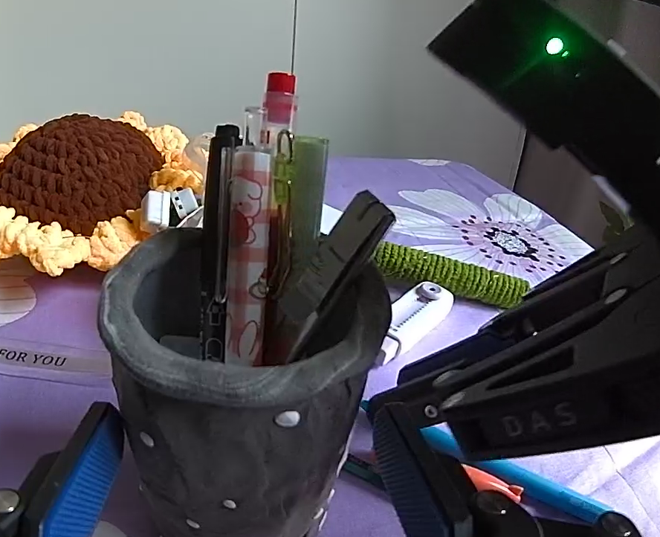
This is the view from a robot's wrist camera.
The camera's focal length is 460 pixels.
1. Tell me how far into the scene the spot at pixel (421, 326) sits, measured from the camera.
About 0.252 m.
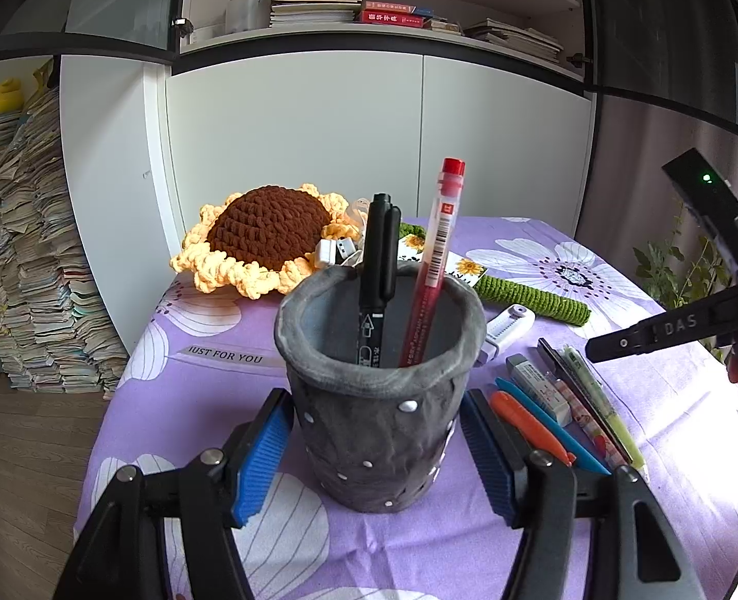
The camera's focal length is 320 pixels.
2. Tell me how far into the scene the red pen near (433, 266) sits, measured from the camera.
About 0.111 m.
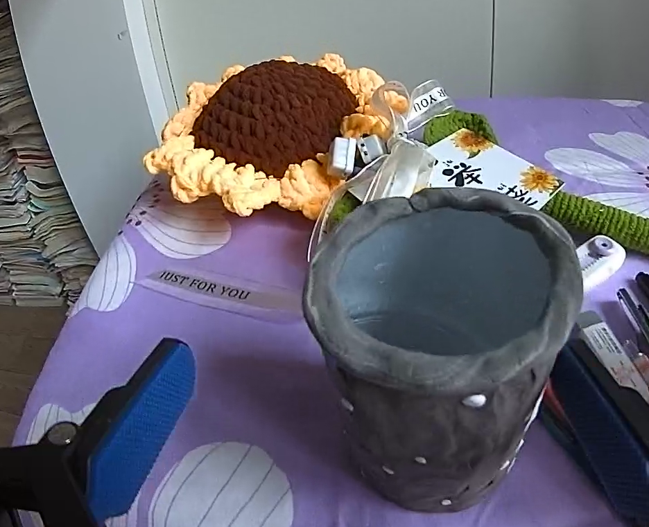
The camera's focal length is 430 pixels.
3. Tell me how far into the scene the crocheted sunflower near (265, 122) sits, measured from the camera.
About 0.279 m.
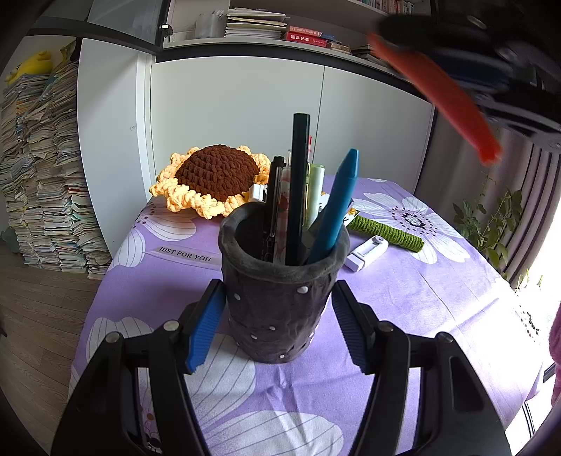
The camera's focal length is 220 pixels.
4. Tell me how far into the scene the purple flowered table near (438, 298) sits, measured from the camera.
About 0.197 m.
